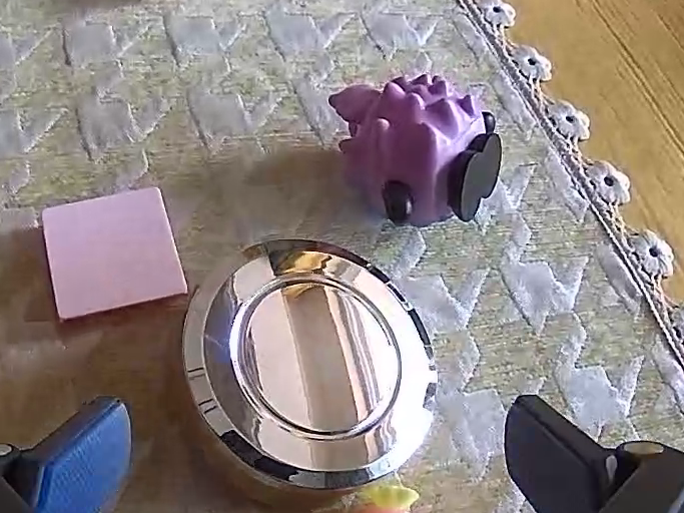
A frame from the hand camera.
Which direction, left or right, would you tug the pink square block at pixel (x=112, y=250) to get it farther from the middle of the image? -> left
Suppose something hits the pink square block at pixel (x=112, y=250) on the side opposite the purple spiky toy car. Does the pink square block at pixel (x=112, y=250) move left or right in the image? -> right
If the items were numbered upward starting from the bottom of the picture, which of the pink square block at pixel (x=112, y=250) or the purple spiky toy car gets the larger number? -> the purple spiky toy car
